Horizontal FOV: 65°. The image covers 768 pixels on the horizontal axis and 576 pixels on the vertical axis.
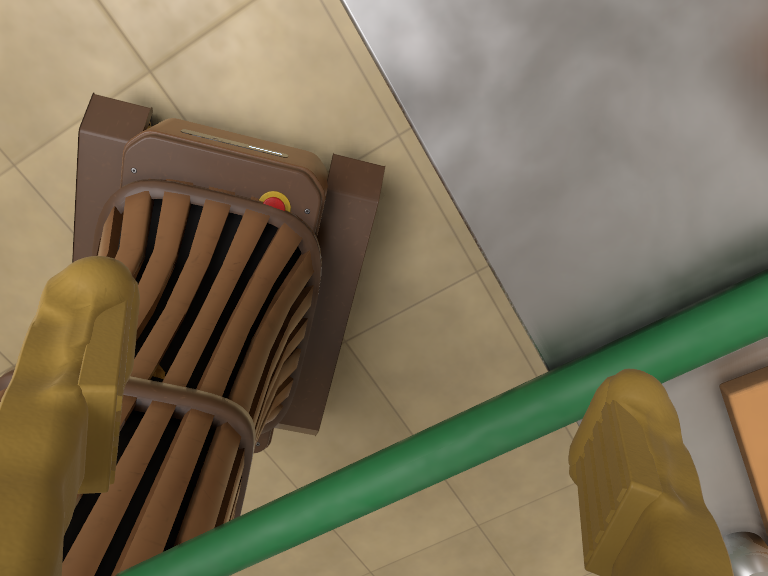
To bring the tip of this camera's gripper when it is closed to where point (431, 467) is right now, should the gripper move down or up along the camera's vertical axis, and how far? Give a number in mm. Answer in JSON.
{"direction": "down", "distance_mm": 74}

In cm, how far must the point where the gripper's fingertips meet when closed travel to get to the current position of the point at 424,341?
108.1

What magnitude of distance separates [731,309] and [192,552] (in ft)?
1.024

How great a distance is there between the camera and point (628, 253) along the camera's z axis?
0.936 feet

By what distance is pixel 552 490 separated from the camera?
1390 millimetres

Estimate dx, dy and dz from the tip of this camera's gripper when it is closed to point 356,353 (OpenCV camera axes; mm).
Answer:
(-53, 115, 1082)

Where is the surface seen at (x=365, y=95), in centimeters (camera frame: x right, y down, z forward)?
(-3.1, -32.2, 100.0)

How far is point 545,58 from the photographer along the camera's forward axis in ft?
0.809

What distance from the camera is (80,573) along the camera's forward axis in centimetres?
40.5

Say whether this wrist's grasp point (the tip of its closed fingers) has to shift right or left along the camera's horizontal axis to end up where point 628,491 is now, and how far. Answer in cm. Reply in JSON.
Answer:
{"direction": "right", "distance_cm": 4.5}

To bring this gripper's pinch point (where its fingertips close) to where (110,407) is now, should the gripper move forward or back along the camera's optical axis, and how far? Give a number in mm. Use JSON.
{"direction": "back", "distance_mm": 43}

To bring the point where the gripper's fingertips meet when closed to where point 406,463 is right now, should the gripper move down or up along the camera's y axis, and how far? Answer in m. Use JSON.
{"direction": "down", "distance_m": 0.073}

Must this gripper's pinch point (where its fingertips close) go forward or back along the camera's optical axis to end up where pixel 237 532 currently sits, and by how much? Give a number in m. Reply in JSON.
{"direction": "forward", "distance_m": 0.201}

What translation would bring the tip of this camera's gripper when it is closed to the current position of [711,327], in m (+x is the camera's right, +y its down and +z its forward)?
(0.154, 0.000, 0.140)

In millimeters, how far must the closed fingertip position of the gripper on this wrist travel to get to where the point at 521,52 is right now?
170

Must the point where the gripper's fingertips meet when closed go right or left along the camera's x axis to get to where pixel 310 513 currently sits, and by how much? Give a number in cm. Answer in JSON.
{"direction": "left", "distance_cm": 3.7}

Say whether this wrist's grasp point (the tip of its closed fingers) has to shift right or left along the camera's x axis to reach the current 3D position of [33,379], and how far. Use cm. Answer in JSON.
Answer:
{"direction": "left", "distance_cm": 5.0}

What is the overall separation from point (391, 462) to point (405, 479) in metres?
0.011

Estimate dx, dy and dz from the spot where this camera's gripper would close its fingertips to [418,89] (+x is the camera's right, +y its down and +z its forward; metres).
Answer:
(0.017, -0.101, 0.116)
